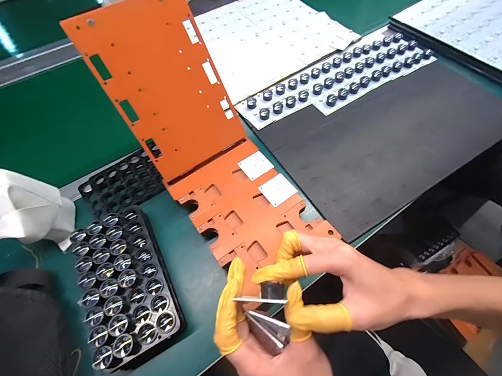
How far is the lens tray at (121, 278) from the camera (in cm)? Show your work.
Edges: (94, 221), (145, 361)
Physical size ≈ 20.7 cm
Apparent size = √((145 − 94)² + (361 − 221)²) = 149 px
Focal length ≈ 230 px
Distance from the camera = focal length × physical size ÷ apparent size = 230 × 20.7 ÷ 149 = 32.0 cm
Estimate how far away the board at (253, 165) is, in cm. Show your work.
Edges: (244, 173), (267, 158)
Physical size ≈ 4.7 cm
Apparent size = √((267 − 244)² + (173 − 158)²) = 27 px
Distance from the camera = focal length × physical size ÷ apparent size = 230 × 4.7 ÷ 27 = 40.0 cm
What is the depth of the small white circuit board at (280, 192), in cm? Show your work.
Edges: (266, 198), (289, 182)
Physical size ≈ 4.7 cm
Apparent size = √((289 − 266)² + (198 − 182)²) = 28 px
Distance from the camera = focal length × physical size ÷ apparent size = 230 × 4.7 ÷ 28 = 38.6 cm
